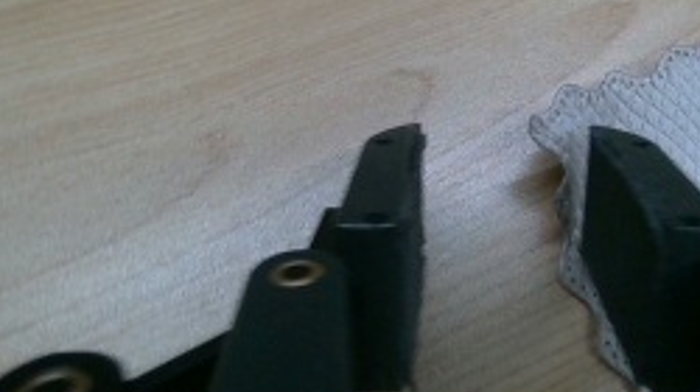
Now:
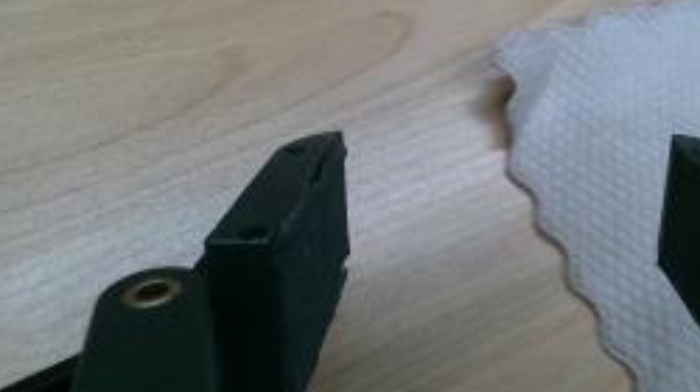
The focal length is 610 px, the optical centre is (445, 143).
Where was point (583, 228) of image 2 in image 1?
hidden
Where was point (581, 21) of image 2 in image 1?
[649, 67]
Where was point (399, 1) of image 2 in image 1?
[417, 54]
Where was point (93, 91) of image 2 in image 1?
[50, 196]
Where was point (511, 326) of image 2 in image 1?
out of view
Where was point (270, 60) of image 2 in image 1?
[259, 143]
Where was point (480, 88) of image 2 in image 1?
[519, 164]
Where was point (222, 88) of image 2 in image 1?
[201, 183]
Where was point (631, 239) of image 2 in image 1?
out of view
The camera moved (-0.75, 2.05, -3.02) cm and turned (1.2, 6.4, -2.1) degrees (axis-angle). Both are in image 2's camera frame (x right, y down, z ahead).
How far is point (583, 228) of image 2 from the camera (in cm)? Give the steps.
In image 1: hidden, so can't triangulate
Estimated depth: about 13.7 cm
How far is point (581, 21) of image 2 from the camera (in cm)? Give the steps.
In image 1: (649, 67)
Lens distortion: small
Without the rotation = (649, 67) rotated by (-1.2, -6.4, 2.1) degrees = (578, 88)
Disparity in y = 88 - 21 = 67 px
Pixels from centre = 88 - 143 = -55 px
Depth = (focal length * move down - pixels from centre * move ahead) / disparity = (610 * 2.05 - (-55) * (-3.02)) / 67 = (1250.5 - 166.1) / 67 = 1084.4 / 67 = 16.2 cm
